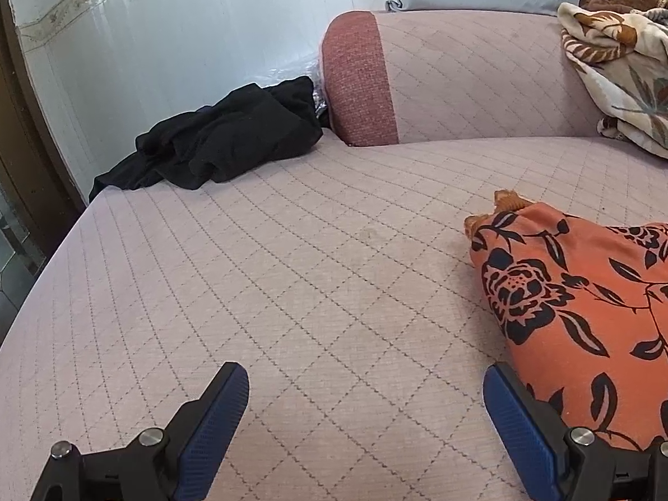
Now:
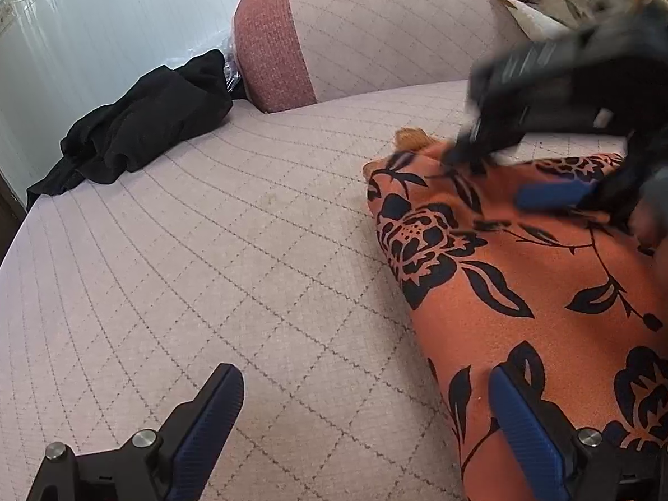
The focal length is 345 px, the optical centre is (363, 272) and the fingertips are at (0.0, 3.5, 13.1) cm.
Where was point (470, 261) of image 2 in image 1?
[564, 310]
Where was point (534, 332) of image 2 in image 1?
[610, 367]
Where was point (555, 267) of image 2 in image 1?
[623, 322]
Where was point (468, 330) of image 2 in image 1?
[563, 362]
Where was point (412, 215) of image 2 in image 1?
[515, 267]
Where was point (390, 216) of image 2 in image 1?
[496, 266]
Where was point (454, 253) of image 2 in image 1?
[552, 303]
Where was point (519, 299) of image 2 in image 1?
[599, 343]
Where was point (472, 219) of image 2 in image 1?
[560, 274]
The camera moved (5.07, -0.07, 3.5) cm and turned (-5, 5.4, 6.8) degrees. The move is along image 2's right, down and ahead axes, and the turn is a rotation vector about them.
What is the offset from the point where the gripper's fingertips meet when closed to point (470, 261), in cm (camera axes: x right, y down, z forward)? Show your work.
In image 1: (564, 310)
Lens distortion: too large to triangulate
Estimated depth ≈ 14.4 cm
Right of the camera = (x − centre x) × depth ÷ focal length = (470 − 363) × 14.4 ÷ 345 = 4.5 cm
Down from the camera = (y − centre y) × depth ÷ focal length = (261 − 272) × 14.4 ÷ 345 = -0.5 cm
Offset = (right, down, depth) − fingertips = (4.5, -0.5, 14.4) − (0.0, 3.5, 13.1) = (4.5, -4.0, 1.3) cm
Between the fingers? no
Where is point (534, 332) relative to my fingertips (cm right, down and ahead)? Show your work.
In image 1: (610, 367)
Lens distortion: too large to triangulate
Estimated depth ≈ 11.4 cm
Right of the camera ≈ 6.3 cm
Down from the camera ≈ 2.2 cm
Offset = (right, down, depth) − fingertips = (6.3, 2.2, 11.4) − (0.0, 3.5, 13.1) = (6.3, -1.3, -1.7) cm
Between the fingers? no
